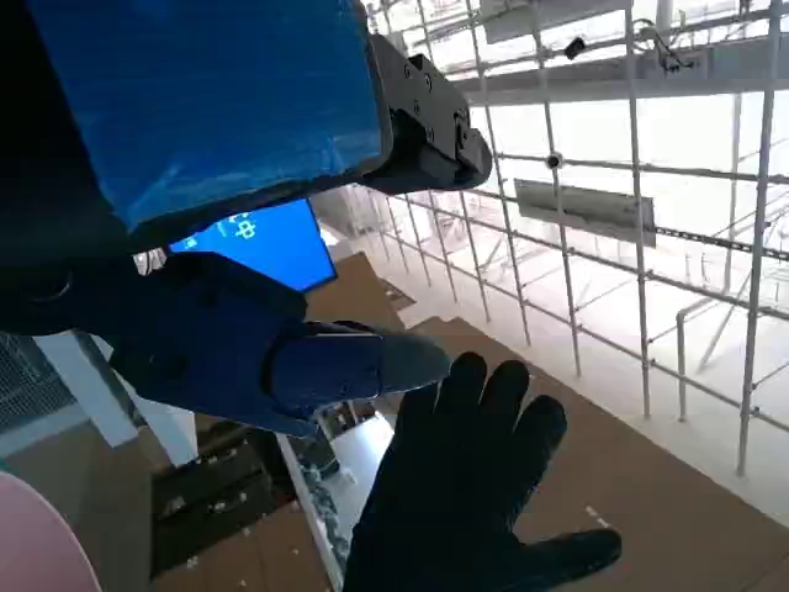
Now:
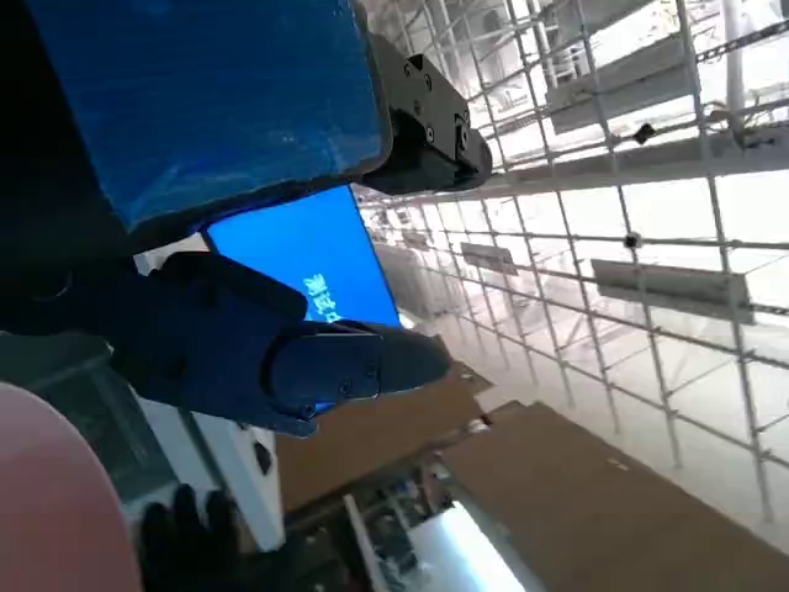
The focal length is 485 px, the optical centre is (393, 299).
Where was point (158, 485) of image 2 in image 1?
[54, 407]
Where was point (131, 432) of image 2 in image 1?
[18, 351]
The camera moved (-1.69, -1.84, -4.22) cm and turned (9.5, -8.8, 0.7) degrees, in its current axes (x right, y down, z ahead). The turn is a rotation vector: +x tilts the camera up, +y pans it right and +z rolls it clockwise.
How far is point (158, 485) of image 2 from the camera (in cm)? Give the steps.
Same point in image 1: (54, 407)
Lens distortion: small
Corrected for the turn = (54, 407) rotated by (-9.5, 8.8, -0.7) degrees = (143, 485)
Shift in x = 143 − 158 = -15 px
Pixels from centre = 143 − 393 = -250 px
Depth = (focal length × move right − pixels from centre × move ahead) / shift = (485 × (-1.69) − (-250) × (-4.22)) / (-15) = (-819.65 − 1055) / (-15) = -1874.65 / (-15) = 125.0 cm
